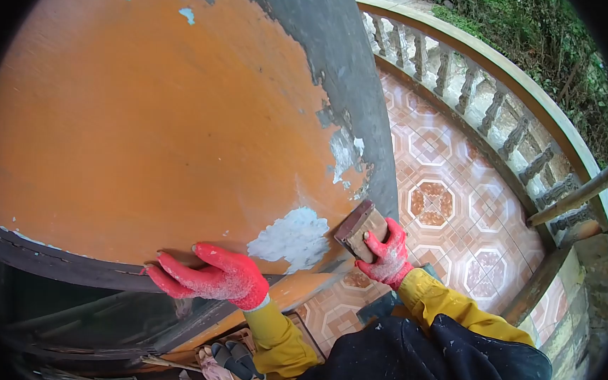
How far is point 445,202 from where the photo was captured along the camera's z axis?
1.156 m

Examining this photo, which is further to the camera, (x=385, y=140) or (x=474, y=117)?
(x=474, y=117)

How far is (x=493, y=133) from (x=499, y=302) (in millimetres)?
1094

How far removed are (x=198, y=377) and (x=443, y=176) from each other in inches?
88.39

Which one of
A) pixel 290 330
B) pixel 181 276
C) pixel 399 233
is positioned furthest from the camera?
pixel 399 233

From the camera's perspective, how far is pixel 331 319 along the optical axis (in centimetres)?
118.4

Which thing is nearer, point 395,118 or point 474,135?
point 474,135

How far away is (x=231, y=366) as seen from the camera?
2.207 ft

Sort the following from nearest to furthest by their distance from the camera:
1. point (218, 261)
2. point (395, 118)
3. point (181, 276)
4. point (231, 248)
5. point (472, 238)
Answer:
point (181, 276)
point (218, 261)
point (231, 248)
point (472, 238)
point (395, 118)

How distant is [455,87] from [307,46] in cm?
289.3

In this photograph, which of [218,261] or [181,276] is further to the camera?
[218,261]

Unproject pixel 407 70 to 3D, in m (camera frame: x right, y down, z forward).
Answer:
(0.865, -1.013, 1.471)

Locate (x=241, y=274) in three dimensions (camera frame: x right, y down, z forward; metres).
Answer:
(-0.075, 0.099, 0.236)

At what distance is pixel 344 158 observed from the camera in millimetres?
270

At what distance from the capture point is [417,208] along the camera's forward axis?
3.996 feet

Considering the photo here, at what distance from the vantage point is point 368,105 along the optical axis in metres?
0.217

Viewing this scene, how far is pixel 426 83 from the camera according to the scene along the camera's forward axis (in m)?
1.356

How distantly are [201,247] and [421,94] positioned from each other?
1.833 m

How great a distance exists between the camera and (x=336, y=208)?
0.362m

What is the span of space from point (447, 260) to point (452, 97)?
119.0cm

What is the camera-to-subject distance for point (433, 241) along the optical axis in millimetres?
1118

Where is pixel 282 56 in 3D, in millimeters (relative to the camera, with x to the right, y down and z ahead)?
(-15, -95, 131)

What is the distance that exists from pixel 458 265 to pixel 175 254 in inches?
54.65
